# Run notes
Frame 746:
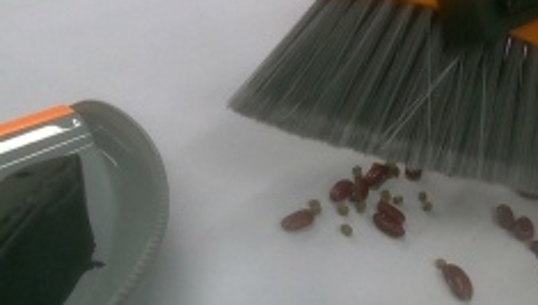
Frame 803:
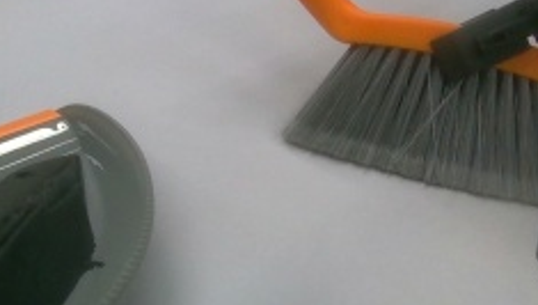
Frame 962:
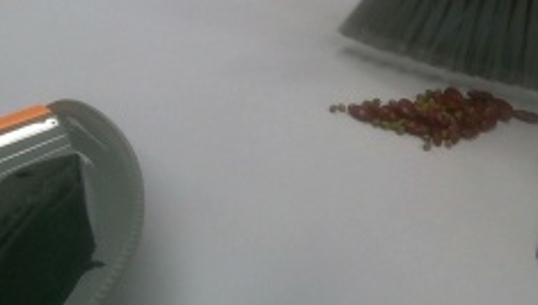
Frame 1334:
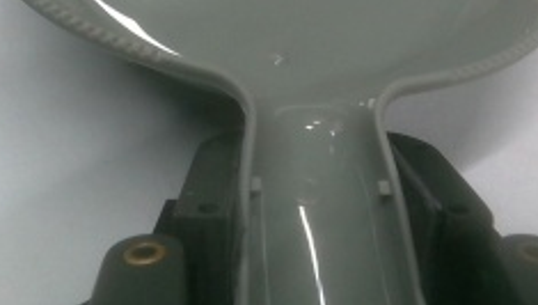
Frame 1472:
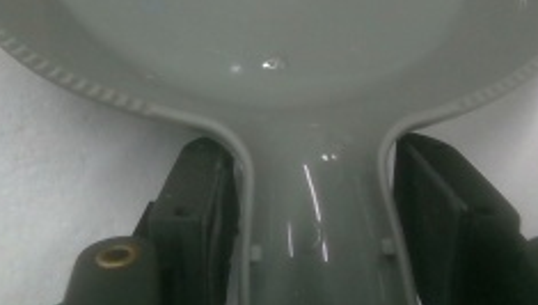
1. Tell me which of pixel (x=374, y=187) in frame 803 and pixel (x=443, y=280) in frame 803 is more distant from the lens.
pixel (x=374, y=187) in frame 803
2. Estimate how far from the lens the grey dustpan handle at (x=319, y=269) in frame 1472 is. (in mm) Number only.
81
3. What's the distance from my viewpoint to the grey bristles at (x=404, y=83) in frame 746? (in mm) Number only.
192
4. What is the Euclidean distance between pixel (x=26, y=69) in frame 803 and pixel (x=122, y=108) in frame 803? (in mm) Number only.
71
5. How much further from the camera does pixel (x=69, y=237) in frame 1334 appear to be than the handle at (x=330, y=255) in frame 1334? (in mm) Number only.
40
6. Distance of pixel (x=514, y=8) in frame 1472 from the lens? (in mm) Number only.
134
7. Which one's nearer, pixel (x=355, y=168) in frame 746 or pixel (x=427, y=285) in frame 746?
pixel (x=427, y=285) in frame 746
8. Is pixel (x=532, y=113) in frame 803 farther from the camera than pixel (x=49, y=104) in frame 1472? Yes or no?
yes
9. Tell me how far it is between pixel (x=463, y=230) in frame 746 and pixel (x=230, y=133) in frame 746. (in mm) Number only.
126
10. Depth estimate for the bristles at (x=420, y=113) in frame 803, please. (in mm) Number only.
251
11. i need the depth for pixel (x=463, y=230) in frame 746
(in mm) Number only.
232
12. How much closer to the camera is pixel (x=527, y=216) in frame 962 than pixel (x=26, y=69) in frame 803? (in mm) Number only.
55
